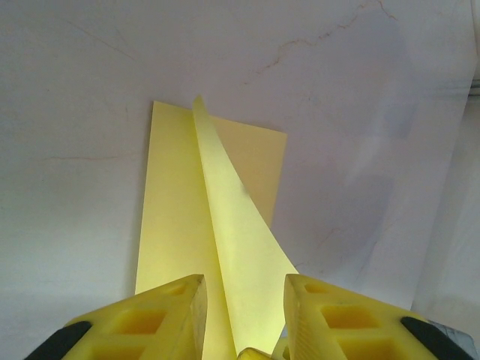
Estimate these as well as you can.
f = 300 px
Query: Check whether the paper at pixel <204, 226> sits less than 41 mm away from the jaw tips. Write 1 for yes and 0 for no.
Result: 0
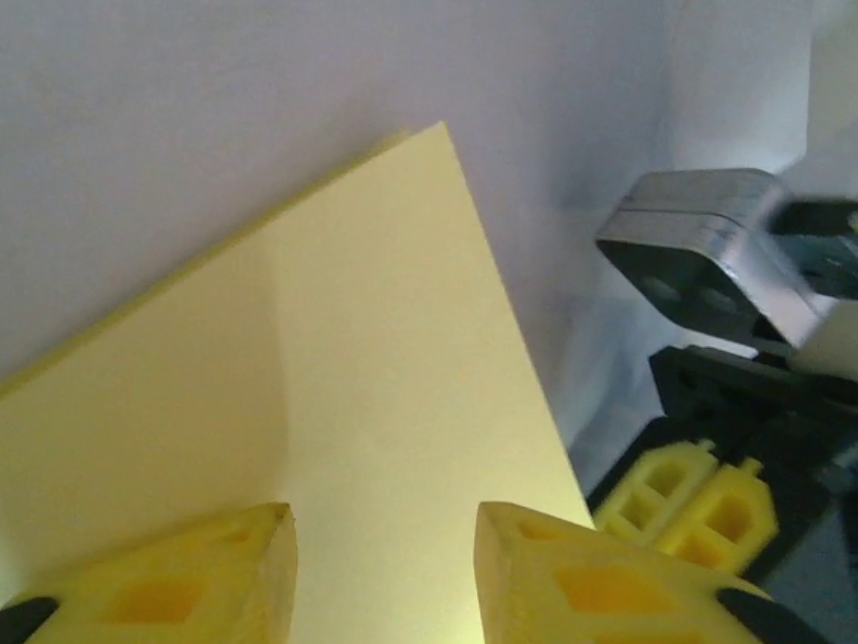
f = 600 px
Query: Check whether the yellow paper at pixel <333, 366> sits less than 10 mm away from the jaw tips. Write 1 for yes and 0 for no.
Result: 0
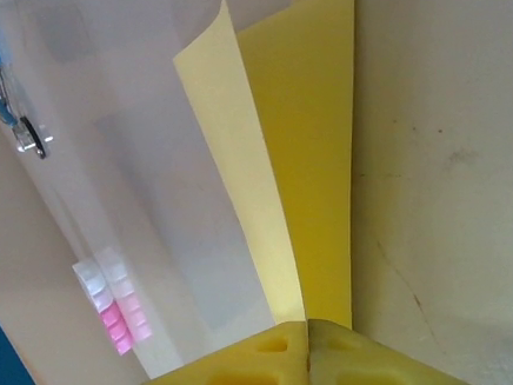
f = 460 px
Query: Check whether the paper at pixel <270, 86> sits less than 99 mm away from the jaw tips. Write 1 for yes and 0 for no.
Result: 1
